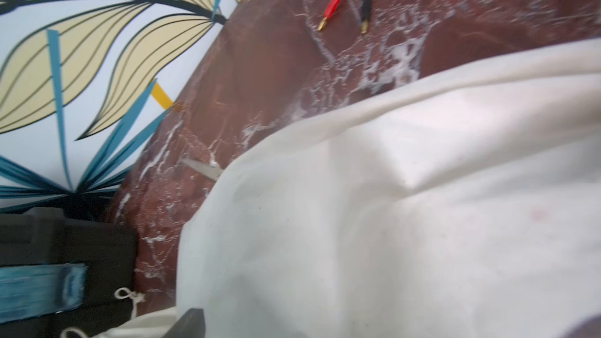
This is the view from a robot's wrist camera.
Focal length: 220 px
- the white drawstring located at (x=137, y=297) L-R distance from jaws: left by 20.1 cm
- fingertips to the white drawstring located at (x=137, y=297) along approach axis: 14.8 cm
